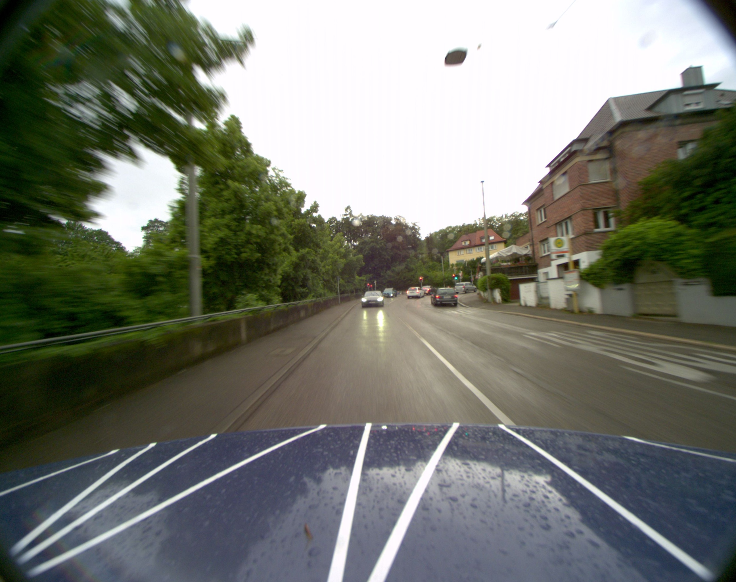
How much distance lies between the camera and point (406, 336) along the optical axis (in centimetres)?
860

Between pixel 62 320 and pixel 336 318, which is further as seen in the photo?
pixel 336 318

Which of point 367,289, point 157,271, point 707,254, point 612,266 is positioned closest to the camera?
point 157,271

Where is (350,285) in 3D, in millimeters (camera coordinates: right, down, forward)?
(-3084, -1369, 41221)

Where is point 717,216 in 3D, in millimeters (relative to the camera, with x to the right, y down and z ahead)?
(12905, -2878, 9576)

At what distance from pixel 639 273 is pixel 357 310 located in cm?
1553

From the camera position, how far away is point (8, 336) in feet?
10.5

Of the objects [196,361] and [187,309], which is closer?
[196,361]

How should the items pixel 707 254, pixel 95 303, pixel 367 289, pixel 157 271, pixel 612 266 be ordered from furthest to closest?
1. pixel 367 289
2. pixel 612 266
3. pixel 707 254
4. pixel 157 271
5. pixel 95 303

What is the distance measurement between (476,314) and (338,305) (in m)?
14.0

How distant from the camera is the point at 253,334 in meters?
7.86

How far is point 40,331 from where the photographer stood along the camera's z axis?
405cm

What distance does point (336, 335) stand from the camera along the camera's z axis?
31.4 ft

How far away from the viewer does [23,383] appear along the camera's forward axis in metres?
2.64

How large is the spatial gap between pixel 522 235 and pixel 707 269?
2183 cm

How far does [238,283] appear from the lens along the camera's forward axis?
10756 millimetres

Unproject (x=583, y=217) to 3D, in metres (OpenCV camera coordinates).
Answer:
(12.19, -4.34, 14.70)

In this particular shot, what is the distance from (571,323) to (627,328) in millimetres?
1680

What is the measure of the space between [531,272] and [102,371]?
27.1 metres

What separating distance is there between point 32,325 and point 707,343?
13378 millimetres

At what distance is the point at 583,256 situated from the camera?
15.0m

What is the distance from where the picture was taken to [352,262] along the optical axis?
38.0 metres

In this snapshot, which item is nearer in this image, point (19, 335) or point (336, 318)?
point (19, 335)
